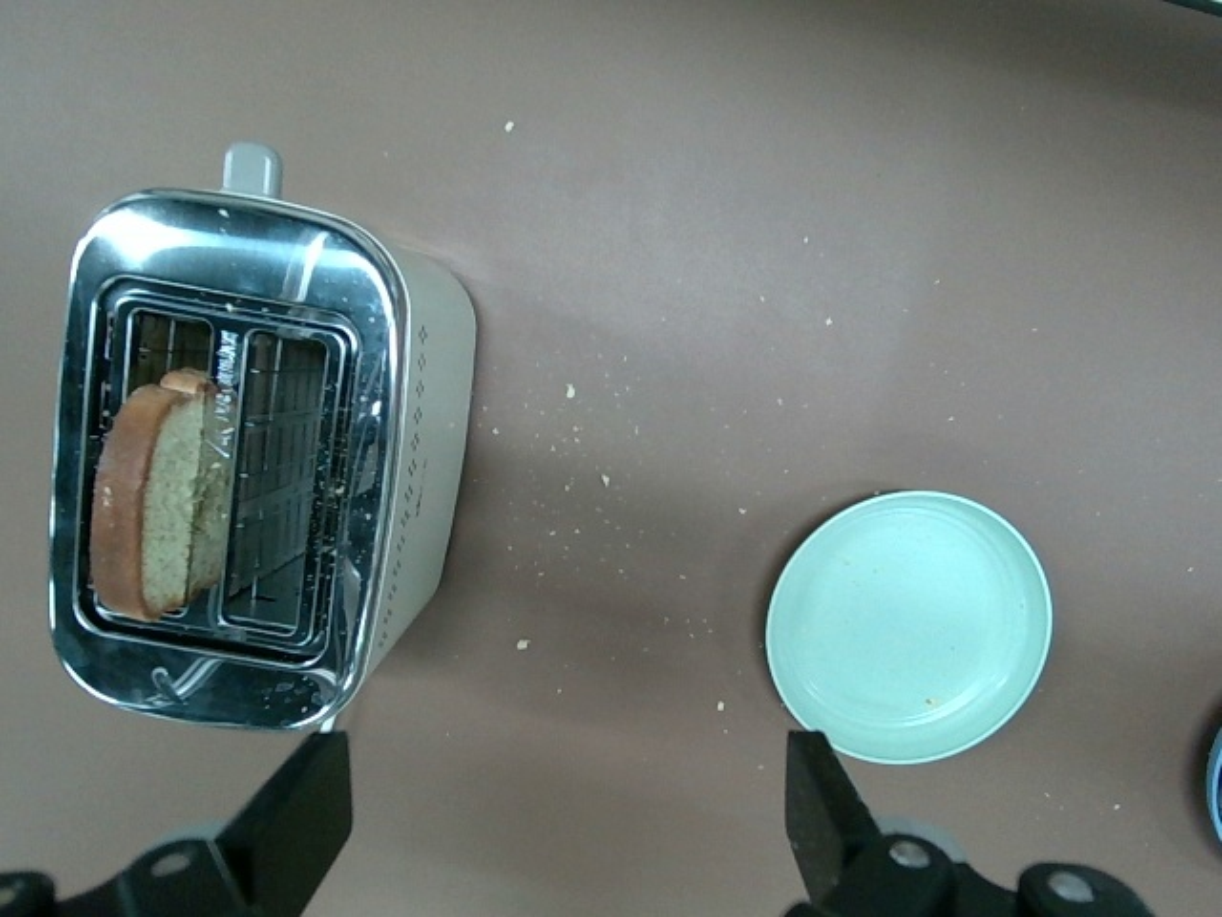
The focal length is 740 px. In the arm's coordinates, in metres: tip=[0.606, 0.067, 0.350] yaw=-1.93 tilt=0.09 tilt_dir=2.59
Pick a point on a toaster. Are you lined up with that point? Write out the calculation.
Toaster: at (333, 335)
Going straight down, the gripper lands at: (610, 467)
Gap right in the image ≈ -0.115 m
Gap up in the image ≈ 0.093 m
Image right, in the arm's axes = (cos(yaw), sin(yaw)) = (cos(-1.93), sin(-1.93)) = (-0.352, -0.936)
Image up, in the arm's axes = (-sin(yaw), cos(yaw)) = (0.936, -0.352)
Move = gap right * image right + gap up * image up = -0.115 * (-0.352, -0.936) + 0.093 * (0.936, -0.352) = (0.128, 0.075) m
Target = tip + move = (0.606, 0.067) + (0.128, 0.075) = (0.734, 0.142) m
Length of the move = sqrt(0.128^2 + 0.075^2) = 0.148 m
Lined up (within 0.02 m)? 0.148 >= 0.02, so no
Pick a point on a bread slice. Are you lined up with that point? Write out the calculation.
Bread slice: at (159, 533)
Going straight down, the gripper lands at: (610, 467)
Gap right in the image ≈ -0.181 m
Gap up in the image ≈ 0.014 m, after correcting for the viewing angle (in raw pixels, the point is below the landing spot)
Image right, in the arm's axes = (cos(yaw), sin(yaw)) = (cos(-1.93), sin(-1.93)) = (-0.352, -0.936)
Image up, in the arm's axes = (-sin(yaw), cos(yaw)) = (0.936, -0.352)
Move = gap right * image right + gap up * image up = -0.181 * (-0.352, -0.936) + 0.014 * (0.936, -0.352) = (0.077, 0.164) m
Target = tip + move = (0.606, 0.067) + (0.077, 0.164) = (0.683, 0.231) m
Length of the move = sqrt(0.077^2 + 0.164^2) = 0.181 m
Lined up (within 0.02 m)? 0.181 >= 0.02, so no
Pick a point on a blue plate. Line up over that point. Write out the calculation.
Blue plate: at (909, 612)
Going straight down, the gripper lands at: (610, 467)
Gap right in the image ≈ 0.211 m
Gap up in the image ≈ -0.107 m
Image right, in the arm's axes = (cos(yaw), sin(yaw)) = (cos(-1.93), sin(-1.93)) = (-0.352, -0.936)
Image up, in the arm's axes = (-sin(yaw), cos(yaw)) = (0.936, -0.352)
Move = gap right * image right + gap up * image up = 0.211 * (-0.352, -0.936) + (-0.107) * (0.936, -0.352) = (-0.174, -0.160) m
Target = tip + move = (0.606, 0.067) + (-0.174, -0.160) = (0.432, -0.093) m
Length of the move = sqrt((-0.174)^2 + (-0.160)^2) = 0.236 m
Lined up before the move (within 0.02 m)? 0.236 >= 0.02, so no
